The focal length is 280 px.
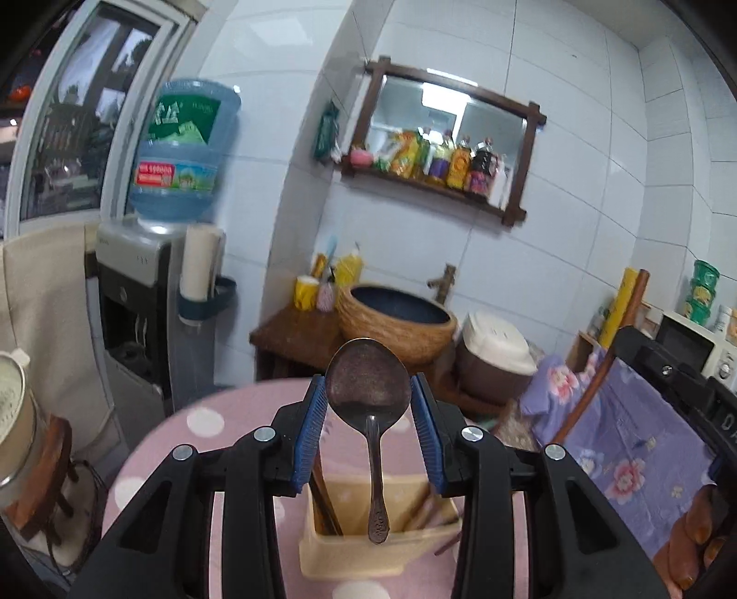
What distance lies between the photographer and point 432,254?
3.581 ft

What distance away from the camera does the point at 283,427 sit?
85mm

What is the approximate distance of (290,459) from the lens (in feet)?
0.23

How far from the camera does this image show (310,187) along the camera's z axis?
0.87m

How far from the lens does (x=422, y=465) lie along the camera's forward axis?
0.46 metres

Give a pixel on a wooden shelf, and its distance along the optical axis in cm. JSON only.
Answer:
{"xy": [433, 189], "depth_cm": 94.8}

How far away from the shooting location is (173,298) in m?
0.58

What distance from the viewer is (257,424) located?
0.45 metres

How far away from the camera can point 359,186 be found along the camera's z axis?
1.05 meters

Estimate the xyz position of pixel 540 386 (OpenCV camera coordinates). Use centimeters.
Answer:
(51.4, 23.1, 71.3)

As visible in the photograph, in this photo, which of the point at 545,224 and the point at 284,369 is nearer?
the point at 284,369

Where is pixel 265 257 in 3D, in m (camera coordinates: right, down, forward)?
(-0.297, -0.147, 0.761)

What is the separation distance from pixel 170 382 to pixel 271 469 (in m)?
0.81

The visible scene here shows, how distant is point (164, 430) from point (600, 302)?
1.63 metres

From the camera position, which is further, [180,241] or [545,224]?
[545,224]

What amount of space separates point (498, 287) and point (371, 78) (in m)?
1.03

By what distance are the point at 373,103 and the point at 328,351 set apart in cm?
96.1

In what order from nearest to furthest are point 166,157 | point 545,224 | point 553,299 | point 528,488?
point 528,488 < point 166,157 < point 545,224 < point 553,299
